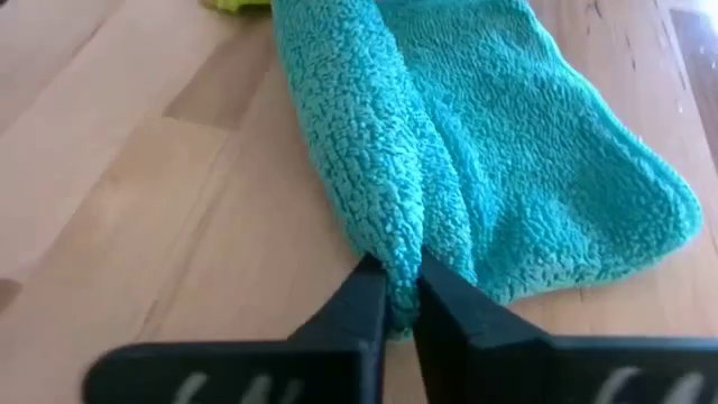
The spot at [66, 214] has a depth from the camera of 11 centimeters.
The camera is separated from the spot at [402, 198] by 10 centimeters.
The camera is separated from the spot at [146, 338] by 10 centimeters.
Ranking the spot at [611, 167] and the spot at [60, 388] by depth, the farther comes out as the spot at [611, 167].
The scene depth at the spot at [167, 150] is 13 centimeters.
The camera sees the spot at [330, 326] at a depth of 6 centimeters.
